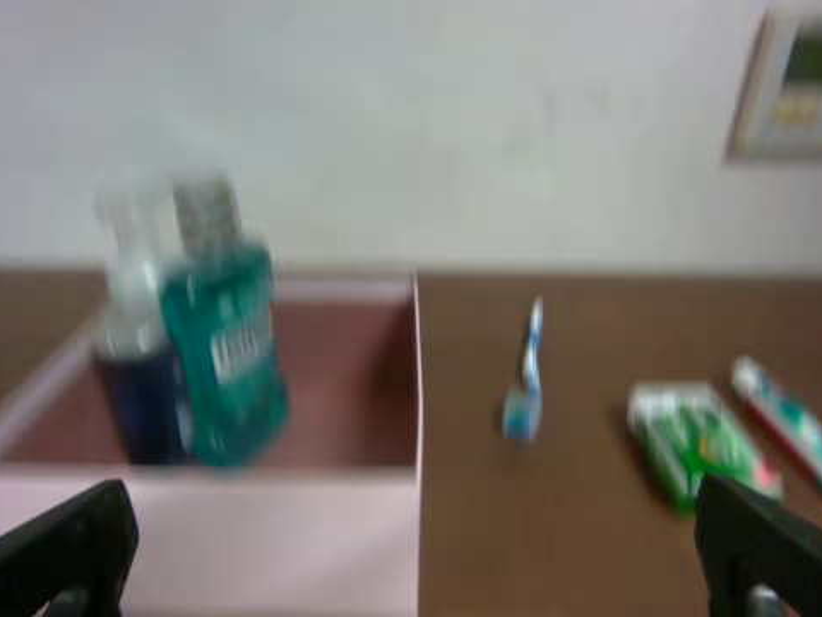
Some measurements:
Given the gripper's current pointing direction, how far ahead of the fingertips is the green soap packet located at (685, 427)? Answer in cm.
That'd be 21.0 cm.

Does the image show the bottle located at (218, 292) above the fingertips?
Yes.

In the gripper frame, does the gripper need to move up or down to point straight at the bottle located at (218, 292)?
Shift down.

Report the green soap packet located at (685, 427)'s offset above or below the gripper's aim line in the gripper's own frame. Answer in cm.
Move 13.9 cm down.

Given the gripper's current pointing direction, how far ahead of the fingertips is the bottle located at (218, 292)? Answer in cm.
That'd be 19.5 cm.

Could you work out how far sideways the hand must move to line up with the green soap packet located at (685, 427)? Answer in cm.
That's 17.5 cm right.

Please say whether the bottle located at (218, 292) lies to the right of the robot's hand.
no

